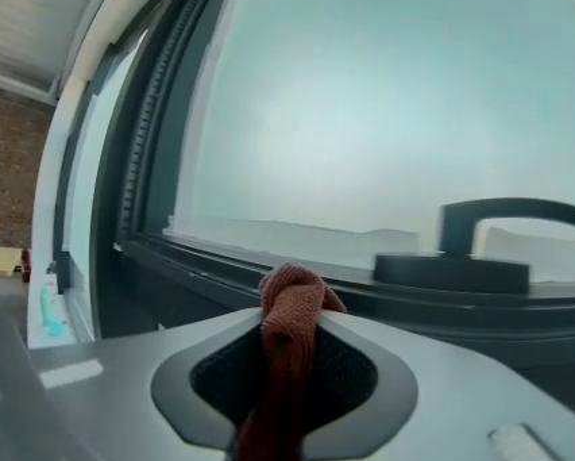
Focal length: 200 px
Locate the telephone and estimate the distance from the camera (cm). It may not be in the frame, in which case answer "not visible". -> not visible
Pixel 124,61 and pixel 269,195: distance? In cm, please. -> Best guess: 147.9 cm.
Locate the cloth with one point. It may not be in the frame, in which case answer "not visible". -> 285,325
